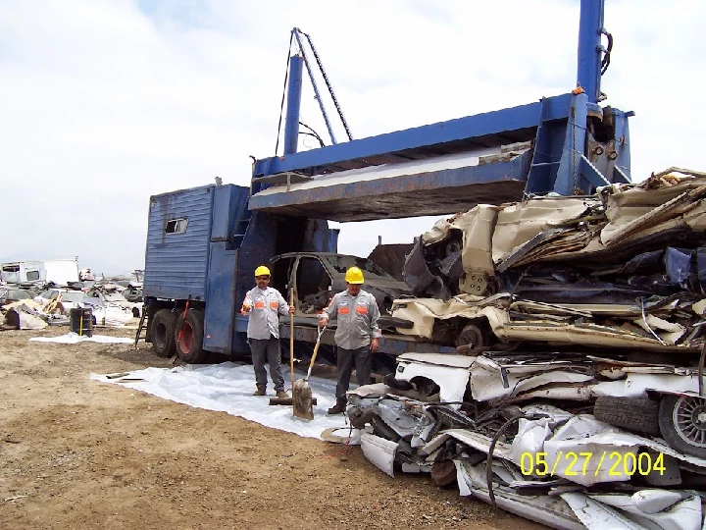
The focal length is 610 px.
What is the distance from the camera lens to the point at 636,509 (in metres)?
3.23

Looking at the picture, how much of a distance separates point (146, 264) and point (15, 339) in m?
4.60

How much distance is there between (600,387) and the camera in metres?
3.96

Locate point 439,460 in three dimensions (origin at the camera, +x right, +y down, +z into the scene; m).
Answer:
(0.61, 1.37, 4.30)

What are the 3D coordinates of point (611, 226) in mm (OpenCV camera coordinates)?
(1865, -280, 4414)

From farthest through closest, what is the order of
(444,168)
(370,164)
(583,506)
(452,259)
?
(370,164), (444,168), (452,259), (583,506)

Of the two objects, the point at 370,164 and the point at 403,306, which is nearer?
the point at 403,306

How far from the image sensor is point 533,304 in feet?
15.2

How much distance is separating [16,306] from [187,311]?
33.5ft

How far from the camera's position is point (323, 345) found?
8828 millimetres

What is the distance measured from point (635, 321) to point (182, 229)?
8.59 metres

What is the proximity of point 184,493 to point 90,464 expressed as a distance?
1.02 m

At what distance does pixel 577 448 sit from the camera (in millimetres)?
3566

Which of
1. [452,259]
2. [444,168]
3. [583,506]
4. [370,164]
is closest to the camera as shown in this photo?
[583,506]

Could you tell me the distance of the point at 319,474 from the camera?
4.61m

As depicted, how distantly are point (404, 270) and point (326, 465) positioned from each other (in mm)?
2160

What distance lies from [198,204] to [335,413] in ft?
17.8

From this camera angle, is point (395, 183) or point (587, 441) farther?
point (395, 183)

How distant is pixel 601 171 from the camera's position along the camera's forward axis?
6.10 meters

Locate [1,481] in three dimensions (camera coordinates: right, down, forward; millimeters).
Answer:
(-2457, 1511, 4273)

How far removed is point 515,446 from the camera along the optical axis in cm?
383

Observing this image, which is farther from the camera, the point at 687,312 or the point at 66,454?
the point at 66,454

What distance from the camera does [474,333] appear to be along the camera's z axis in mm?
5168
